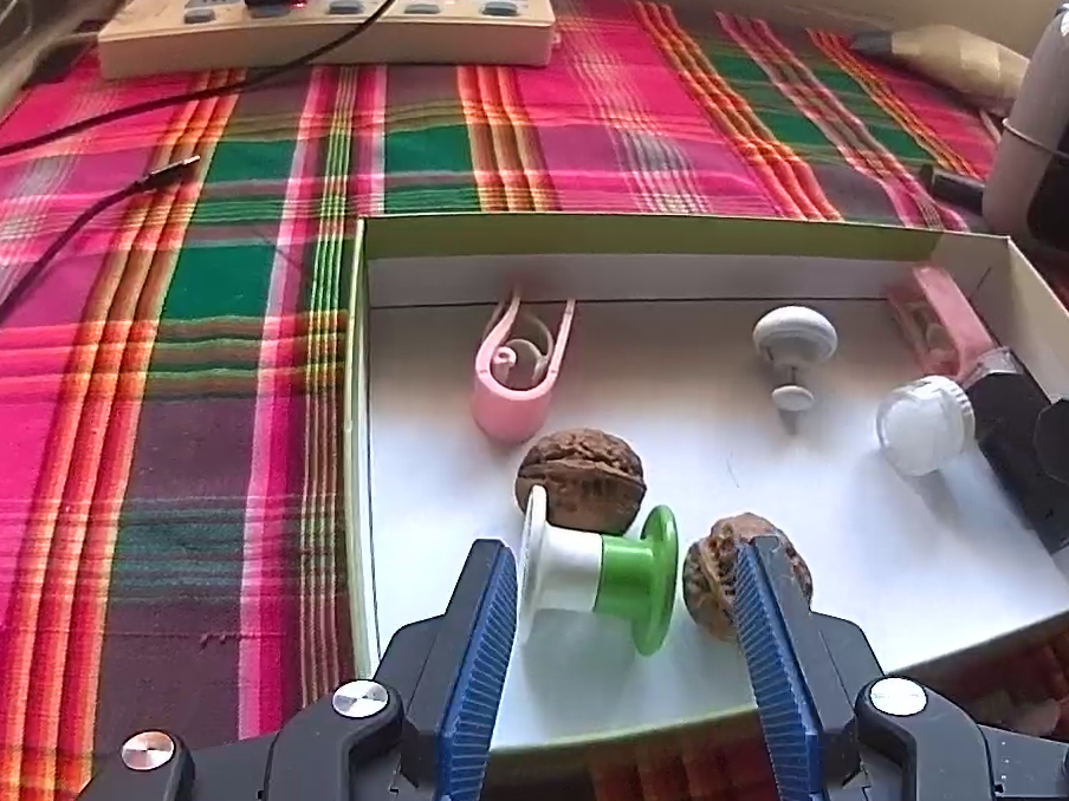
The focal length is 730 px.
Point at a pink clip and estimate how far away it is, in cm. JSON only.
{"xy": [514, 366], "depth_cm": 19.8}
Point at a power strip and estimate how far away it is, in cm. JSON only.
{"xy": [488, 20], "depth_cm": 34.0}
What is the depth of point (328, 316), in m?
0.21
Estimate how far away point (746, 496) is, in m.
0.20
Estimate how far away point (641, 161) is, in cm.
30.6
